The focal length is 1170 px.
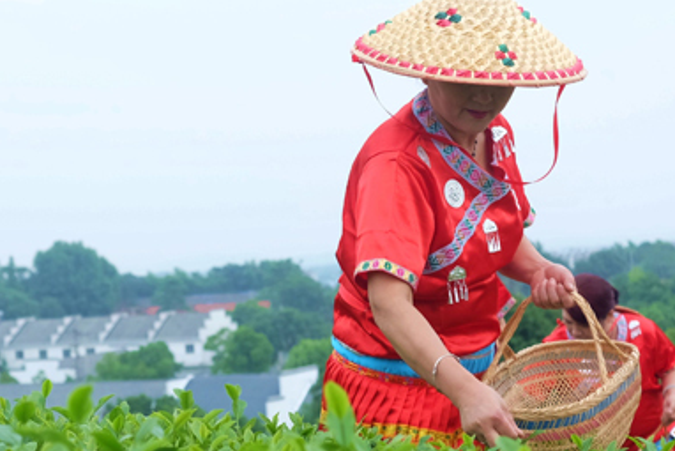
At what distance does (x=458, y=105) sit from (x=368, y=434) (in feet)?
2.95

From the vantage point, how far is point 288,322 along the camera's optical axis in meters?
36.6

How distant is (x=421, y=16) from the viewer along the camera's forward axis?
3.06m

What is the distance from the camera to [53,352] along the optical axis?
42633 mm

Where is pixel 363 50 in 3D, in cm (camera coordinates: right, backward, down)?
(6, -308, -46)

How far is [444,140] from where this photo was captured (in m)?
3.08

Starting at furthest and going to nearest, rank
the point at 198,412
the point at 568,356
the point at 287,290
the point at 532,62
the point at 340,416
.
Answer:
the point at 287,290
the point at 568,356
the point at 532,62
the point at 198,412
the point at 340,416

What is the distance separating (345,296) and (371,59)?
635 millimetres

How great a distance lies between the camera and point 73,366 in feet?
131

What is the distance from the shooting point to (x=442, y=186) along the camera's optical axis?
3.03m

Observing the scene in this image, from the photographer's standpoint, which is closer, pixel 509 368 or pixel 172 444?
pixel 172 444

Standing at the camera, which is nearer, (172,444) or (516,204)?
(172,444)

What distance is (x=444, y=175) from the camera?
3.06 metres

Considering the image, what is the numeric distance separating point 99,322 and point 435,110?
39.4 meters

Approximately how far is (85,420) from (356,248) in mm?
1045

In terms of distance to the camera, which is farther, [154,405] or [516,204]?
[516,204]

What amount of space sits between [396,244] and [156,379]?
113 ft

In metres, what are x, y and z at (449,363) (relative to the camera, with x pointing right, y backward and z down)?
(0.25, -2.76, 0.31)

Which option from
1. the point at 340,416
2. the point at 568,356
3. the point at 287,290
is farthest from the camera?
the point at 287,290

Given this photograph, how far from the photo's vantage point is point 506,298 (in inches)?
137

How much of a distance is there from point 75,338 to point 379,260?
39.5 meters

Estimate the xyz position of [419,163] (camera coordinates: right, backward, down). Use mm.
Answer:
(200, -2983, -155)

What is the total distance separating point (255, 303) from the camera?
39.4 metres
